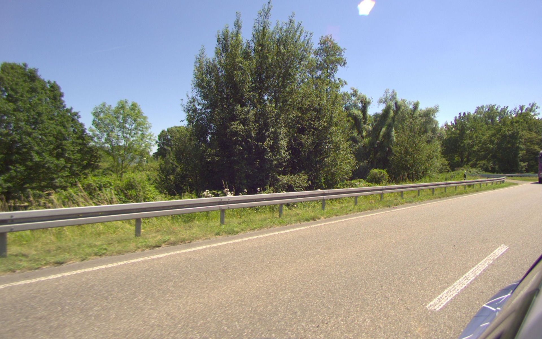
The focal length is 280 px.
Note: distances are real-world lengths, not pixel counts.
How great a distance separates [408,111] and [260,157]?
50.4 metres

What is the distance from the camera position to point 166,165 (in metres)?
16.0

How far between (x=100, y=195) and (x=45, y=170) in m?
23.8

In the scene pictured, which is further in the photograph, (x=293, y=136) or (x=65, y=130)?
(x=65, y=130)

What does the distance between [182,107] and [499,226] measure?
493 inches

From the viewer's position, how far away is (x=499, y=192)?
57.1ft

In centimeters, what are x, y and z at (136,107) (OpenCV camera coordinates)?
(-1438, -624, 3073)

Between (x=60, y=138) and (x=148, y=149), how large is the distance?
367 inches

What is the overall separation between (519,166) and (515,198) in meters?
63.1

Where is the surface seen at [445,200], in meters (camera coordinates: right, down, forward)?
(8.26, 1.52, 13.02)

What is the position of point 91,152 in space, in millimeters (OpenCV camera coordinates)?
(-18340, -1367, 29181)

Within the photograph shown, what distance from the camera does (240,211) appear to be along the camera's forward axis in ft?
31.9

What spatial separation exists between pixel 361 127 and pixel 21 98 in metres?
47.6

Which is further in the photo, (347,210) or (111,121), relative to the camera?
(111,121)

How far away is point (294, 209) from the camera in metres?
9.48

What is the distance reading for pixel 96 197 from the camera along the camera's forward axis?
8.55 meters

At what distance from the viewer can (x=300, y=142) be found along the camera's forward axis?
13.8 m

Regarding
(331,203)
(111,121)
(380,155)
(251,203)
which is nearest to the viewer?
(251,203)

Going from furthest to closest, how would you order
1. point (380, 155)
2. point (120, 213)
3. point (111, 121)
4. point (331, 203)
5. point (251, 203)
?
point (380, 155)
point (111, 121)
point (331, 203)
point (251, 203)
point (120, 213)

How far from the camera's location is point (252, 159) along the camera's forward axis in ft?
38.1

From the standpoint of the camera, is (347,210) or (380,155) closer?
(347,210)

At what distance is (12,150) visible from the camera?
25.7 meters

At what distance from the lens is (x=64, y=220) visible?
4.83 m
